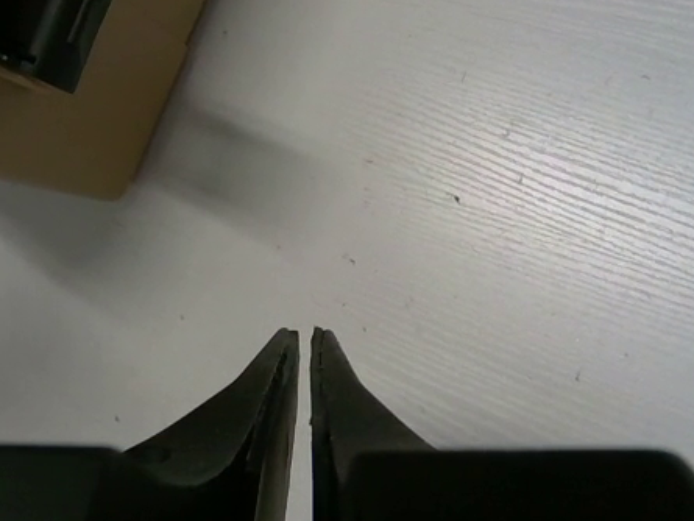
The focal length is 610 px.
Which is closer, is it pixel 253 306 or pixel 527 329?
pixel 527 329

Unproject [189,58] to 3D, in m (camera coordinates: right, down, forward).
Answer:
(-0.097, -0.124, 0.374)

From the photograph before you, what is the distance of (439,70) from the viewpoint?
0.310 meters

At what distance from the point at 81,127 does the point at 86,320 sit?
0.129 meters

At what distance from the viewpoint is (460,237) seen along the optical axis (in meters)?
0.295

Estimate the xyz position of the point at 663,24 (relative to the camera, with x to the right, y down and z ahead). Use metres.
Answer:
(0.138, -0.103, 0.271)

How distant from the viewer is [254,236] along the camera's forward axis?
1.117 feet

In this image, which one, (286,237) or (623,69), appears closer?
(623,69)

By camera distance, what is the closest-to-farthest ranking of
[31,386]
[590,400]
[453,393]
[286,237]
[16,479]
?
[16,479], [590,400], [453,393], [286,237], [31,386]

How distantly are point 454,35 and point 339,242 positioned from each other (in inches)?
4.68

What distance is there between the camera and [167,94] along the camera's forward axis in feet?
1.212

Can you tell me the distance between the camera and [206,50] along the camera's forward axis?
370 mm

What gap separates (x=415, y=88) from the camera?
31.4cm

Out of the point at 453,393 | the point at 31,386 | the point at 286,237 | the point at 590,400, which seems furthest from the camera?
the point at 31,386

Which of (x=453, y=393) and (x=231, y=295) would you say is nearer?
(x=453, y=393)

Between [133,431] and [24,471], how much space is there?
35.7cm

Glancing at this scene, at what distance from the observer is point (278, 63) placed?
0.348 meters

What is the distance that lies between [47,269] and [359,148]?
231 mm

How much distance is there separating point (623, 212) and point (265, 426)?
0.228 m

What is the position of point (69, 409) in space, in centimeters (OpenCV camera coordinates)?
(-17.7, 9.5, 38.0)

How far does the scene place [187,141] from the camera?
0.367 m

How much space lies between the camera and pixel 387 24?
32.4 cm

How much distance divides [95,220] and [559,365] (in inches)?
11.45
